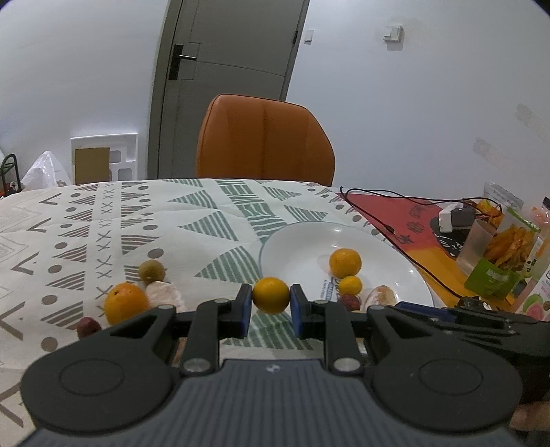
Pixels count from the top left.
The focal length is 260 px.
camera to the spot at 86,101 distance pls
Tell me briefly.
Somewhere near 108.3 cm.
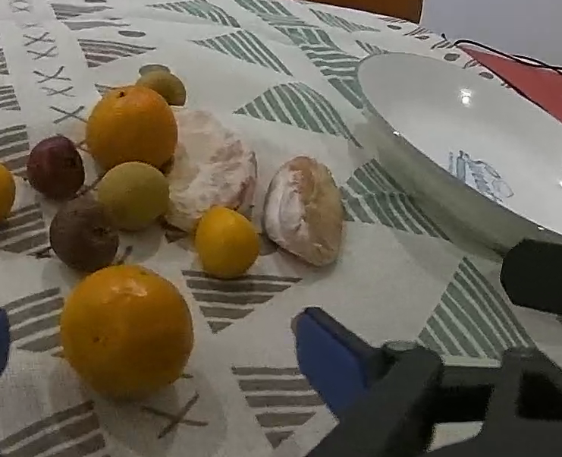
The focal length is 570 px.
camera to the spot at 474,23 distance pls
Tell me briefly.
Somewhere near 116.2 cm.
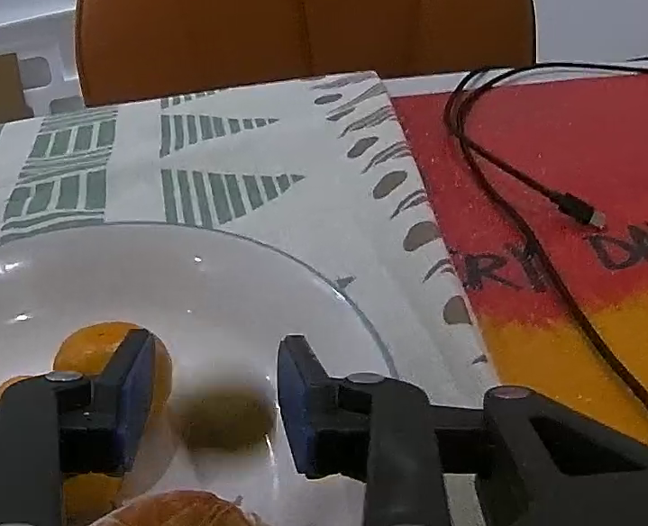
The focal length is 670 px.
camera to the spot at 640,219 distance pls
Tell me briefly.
Somewhere near 30.6 cm.
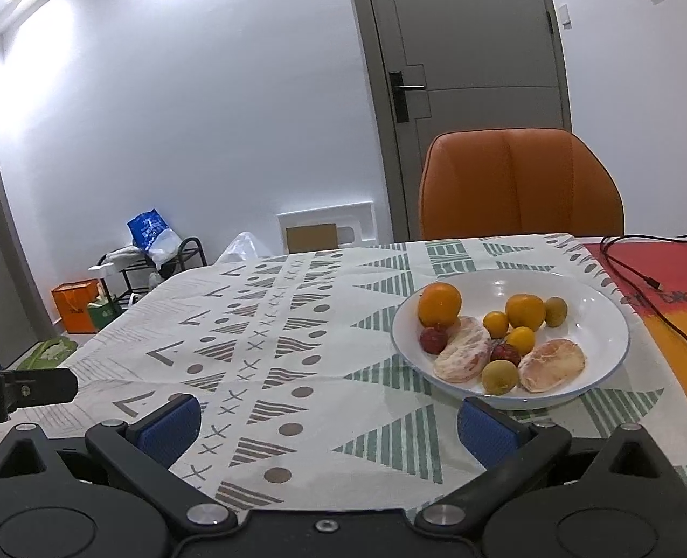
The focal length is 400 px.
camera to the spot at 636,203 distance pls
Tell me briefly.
Somewhere near 108.3 cm.
